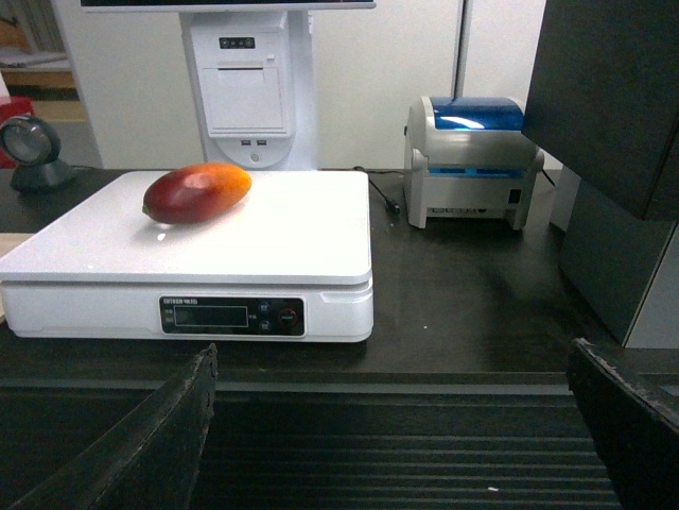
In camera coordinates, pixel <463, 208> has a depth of 25.0 inches.
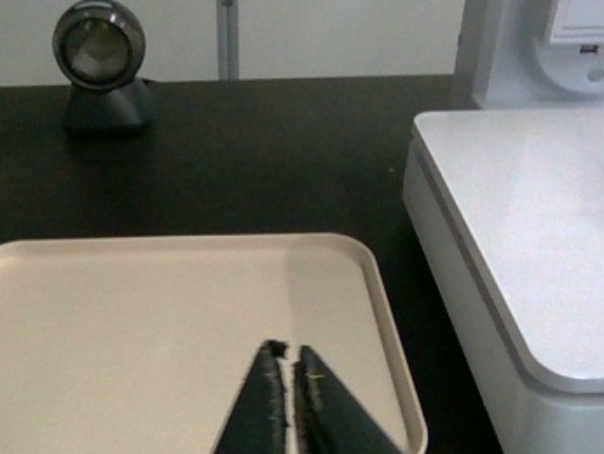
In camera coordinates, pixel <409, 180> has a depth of 21.8 inches.
